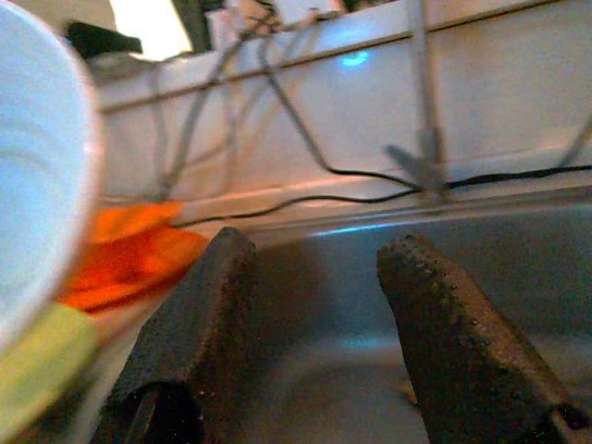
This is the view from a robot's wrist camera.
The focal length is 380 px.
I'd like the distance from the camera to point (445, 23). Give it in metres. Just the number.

0.421

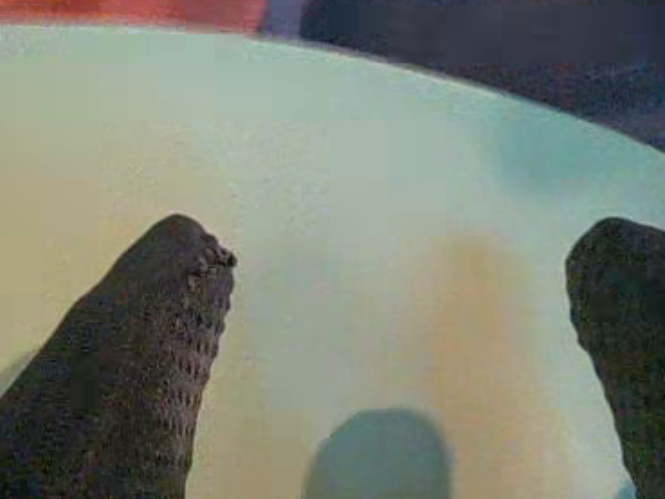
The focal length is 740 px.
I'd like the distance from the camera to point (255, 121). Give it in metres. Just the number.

0.156

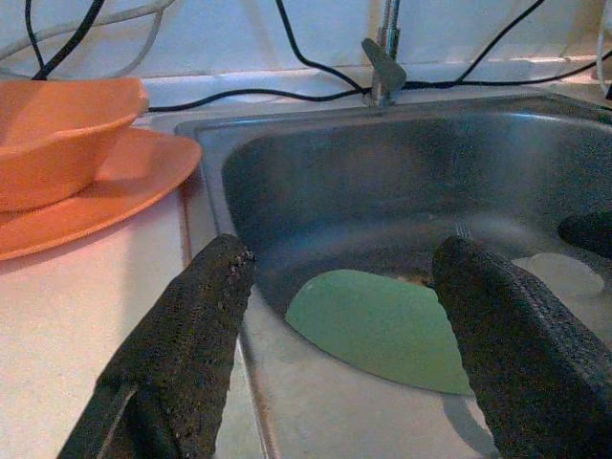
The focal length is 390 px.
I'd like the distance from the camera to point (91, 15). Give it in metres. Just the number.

0.343

